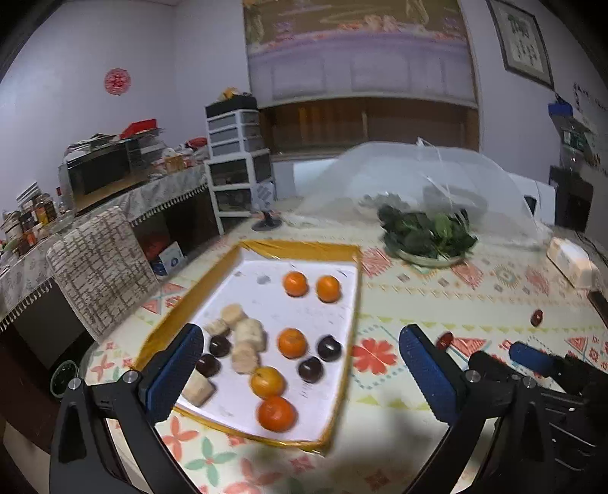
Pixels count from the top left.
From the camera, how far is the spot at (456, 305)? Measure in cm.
29
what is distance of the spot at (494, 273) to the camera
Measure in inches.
13
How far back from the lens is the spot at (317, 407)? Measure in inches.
8
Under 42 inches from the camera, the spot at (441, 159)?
Yes
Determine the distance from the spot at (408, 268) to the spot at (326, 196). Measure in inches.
12
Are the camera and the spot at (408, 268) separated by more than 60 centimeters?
No
